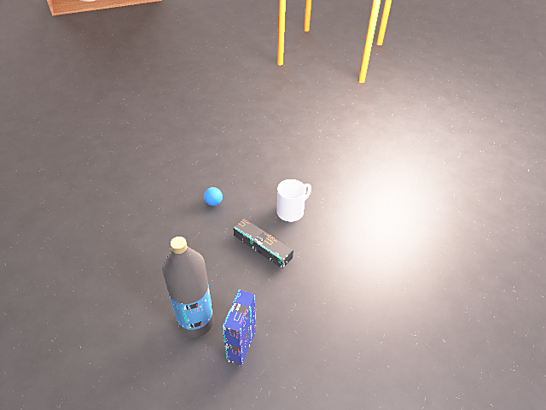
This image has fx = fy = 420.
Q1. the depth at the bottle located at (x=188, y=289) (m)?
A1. The bottle located at (x=188, y=289) is at a depth of 0.87 m.

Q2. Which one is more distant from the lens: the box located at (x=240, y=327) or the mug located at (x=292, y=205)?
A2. Measured from the camera, the farther of the box located at (x=240, y=327) and the mug located at (x=292, y=205) is the mug.

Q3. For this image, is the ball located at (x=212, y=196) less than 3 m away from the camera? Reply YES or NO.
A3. YES

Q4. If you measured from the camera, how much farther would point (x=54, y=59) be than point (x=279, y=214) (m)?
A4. The difference in camera distance, point (x=54, y=59) minus point (x=279, y=214), is 0.64 m.

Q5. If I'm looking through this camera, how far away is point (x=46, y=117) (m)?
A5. Along the camera's viewing axis, point (x=46, y=117) is 1.62 m out.

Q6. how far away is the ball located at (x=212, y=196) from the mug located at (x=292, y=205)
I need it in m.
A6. The distance from the mug located at (x=292, y=205) to the ball located at (x=212, y=196) is 0.24 m.

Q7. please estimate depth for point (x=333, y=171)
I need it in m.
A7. Looking through the camera, point (x=333, y=171) is about 1.44 m away.

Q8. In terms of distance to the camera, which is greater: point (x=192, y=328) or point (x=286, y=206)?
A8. Between point (x=192, y=328) and point (x=286, y=206), the object deeper in the scene is point (x=286, y=206).

